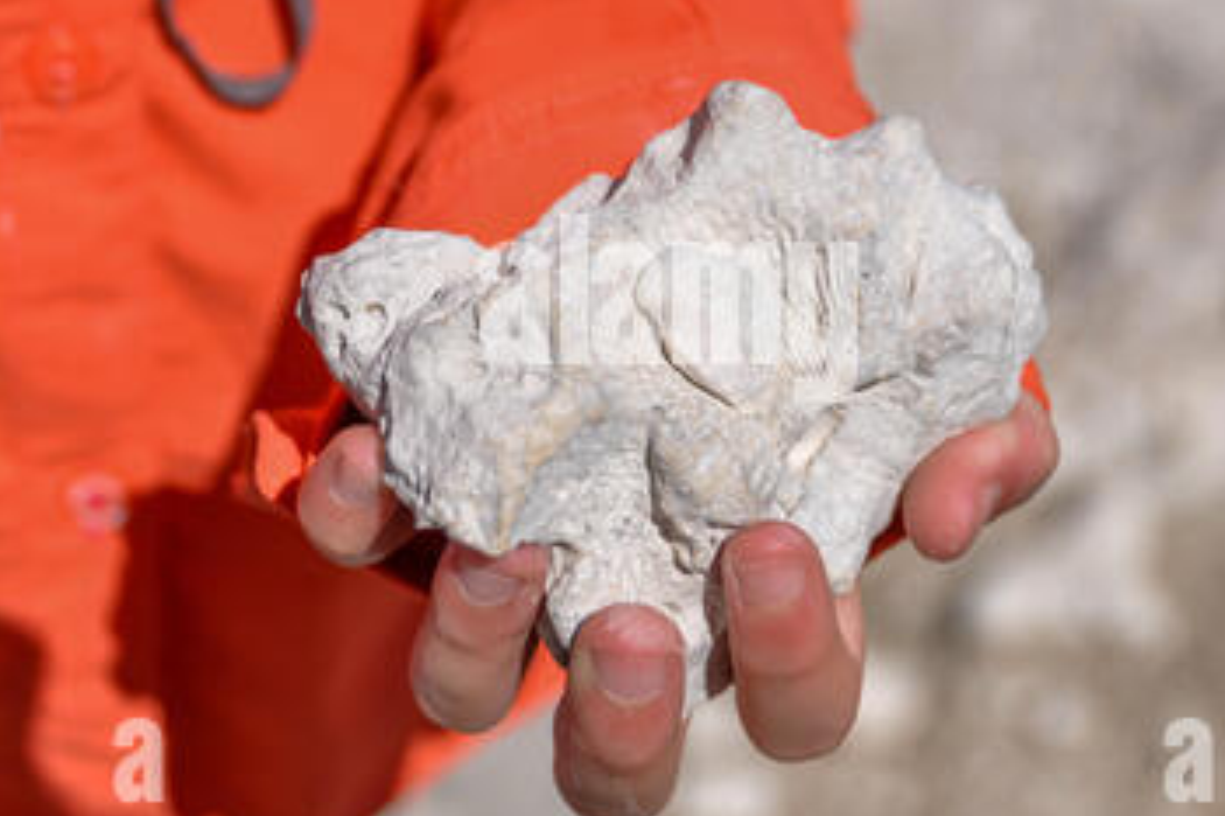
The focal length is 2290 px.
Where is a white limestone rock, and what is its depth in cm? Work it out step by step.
Pixel: (684, 355)
Edges: (383, 432), (1034, 271)
Apparent size = sqrt((1034 - 383)^2 + (432 - 271)^2) = 671 px
Actual size ≈ 9.3 cm
Distance = focal length * actual size / apparent size = 2290 * 9.3 / 671 = 31.7 cm
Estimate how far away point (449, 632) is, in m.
0.30
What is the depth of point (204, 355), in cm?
35.8
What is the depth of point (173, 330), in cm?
35.3
